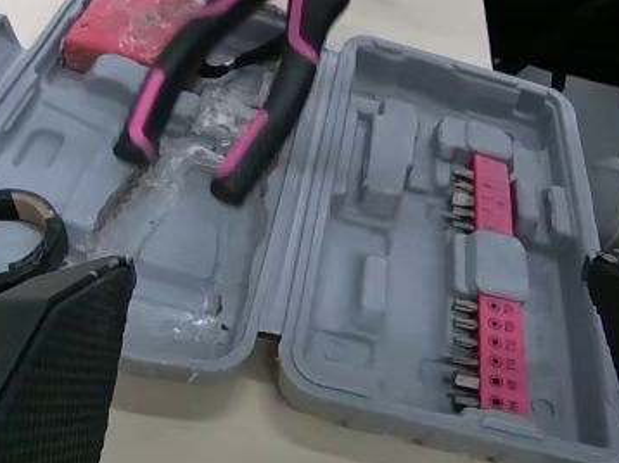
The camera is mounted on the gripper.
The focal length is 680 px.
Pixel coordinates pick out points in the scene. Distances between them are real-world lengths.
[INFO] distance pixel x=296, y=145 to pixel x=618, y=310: 197 mm
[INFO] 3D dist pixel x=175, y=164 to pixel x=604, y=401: 177 mm
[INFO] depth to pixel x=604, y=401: 226 mm
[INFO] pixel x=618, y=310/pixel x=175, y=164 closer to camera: pixel x=618, y=310
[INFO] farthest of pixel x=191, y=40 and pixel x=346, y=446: pixel x=191, y=40
